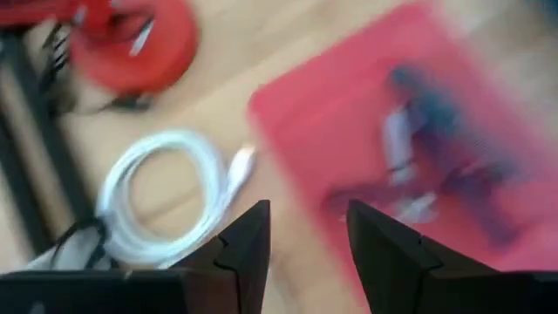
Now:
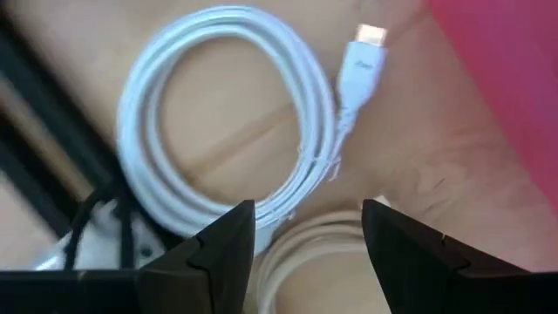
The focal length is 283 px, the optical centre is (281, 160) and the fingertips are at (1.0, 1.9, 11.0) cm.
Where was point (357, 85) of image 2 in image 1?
[237, 175]
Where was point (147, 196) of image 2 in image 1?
[115, 230]
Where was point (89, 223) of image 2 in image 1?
[69, 241]
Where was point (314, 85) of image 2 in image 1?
[215, 174]
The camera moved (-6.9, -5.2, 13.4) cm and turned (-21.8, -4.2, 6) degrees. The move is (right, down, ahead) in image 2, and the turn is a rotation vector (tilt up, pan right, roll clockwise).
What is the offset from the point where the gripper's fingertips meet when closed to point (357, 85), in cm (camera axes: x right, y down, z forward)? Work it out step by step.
Same point in image 1: (237, 175)
Lens distortion: small
Corrected for the turn = (237, 175) rotated by (21.8, 4.2, -6) degrees = (253, 68)
Parallax in x = 253 - 357 = -104 px
Pixels from centre = 253 - 281 = -28 px
Depth = (focal length * move right - pixels from centre * move ahead) / parallax = (283 * (-6.9) - (-28) * 13.4) / (-104) = (-1952.7 - (-375.2)) / (-104) = -1577.5 / (-104) = 15.2 cm
Right of the camera = (x - centre x) * depth / focal length = (357 - 281) * 15.2 / 283 = 4.1 cm
Down from the camera = (y - centre y) * depth / focal length = (85 - 160) * 15.2 / 283 = -4.0 cm
Offset = (right, down, depth) - fingertips = (4.1, -4.0, 15.2) - (1.0, 1.9, 11.0) = (3.1, -5.9, 4.2) cm
Between the fingers? no
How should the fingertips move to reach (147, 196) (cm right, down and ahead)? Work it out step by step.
Same point in image 1: (115, 230)
Lens distortion: small
Corrected for the turn = (115, 230) rotated by (21.8, 4.2, -6) degrees = (148, 135)
Parallax in y = 135 - 196 = -61 px
Pixels from centre = 135 - 160 = -25 px
Depth = (focal length * move down - pixels from centre * move ahead) / parallax = (283 * (-5.2) - (-25) * 13.4) / (-61) = (-1471.6 - (-335)) / (-61) = -1136.6 / (-61) = 18.6 cm
Right of the camera = (x - centre x) * depth / focal length = (147 - 281) * 18.6 / 283 = -8.8 cm
Down from the camera = (y - centre y) * depth / focal length = (196 - 160) * 18.6 / 283 = 2.4 cm
Offset = (right, down, depth) - fingertips = (-8.8, 2.4, 18.6) - (1.0, 1.9, 11.0) = (-9.8, 0.5, 7.6) cm
Between the fingers? no
